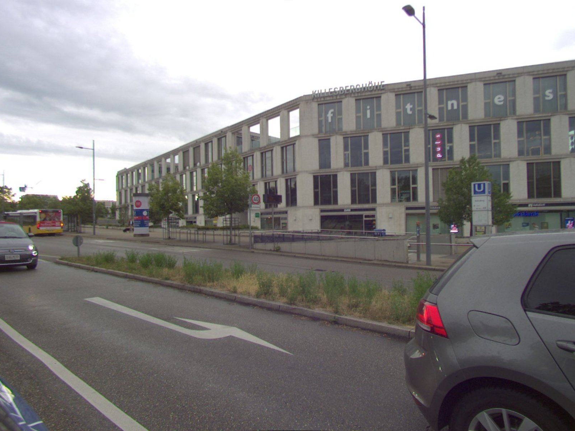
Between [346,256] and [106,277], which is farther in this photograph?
[346,256]

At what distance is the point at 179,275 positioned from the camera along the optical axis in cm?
936

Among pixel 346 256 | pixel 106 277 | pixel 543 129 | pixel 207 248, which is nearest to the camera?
pixel 106 277

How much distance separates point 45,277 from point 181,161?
58.0m

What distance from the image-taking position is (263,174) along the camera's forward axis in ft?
156

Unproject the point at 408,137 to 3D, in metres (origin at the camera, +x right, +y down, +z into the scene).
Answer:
(12.75, -7.95, 37.49)

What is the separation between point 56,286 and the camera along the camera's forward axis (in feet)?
27.9

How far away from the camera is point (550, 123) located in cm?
3357

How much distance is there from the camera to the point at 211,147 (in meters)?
57.4

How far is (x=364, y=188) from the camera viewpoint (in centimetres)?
3918

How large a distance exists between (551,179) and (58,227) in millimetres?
54664

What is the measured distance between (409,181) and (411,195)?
477 cm

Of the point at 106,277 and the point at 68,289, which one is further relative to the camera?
the point at 106,277

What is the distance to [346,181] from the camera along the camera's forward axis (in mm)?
39152

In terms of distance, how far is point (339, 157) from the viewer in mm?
39432

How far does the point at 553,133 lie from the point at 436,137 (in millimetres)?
10185

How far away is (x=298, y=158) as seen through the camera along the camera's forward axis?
4111 centimetres

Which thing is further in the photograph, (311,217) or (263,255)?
(311,217)

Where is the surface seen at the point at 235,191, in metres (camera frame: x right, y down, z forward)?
(-3.59, -1.59, 24.91)

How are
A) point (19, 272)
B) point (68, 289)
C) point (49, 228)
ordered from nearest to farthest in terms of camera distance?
point (68, 289), point (19, 272), point (49, 228)

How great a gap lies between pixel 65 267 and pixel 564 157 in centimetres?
3960

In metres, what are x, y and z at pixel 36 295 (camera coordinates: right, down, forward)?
(-5.06, 1.57, 7.28)

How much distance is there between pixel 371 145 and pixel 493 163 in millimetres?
11971
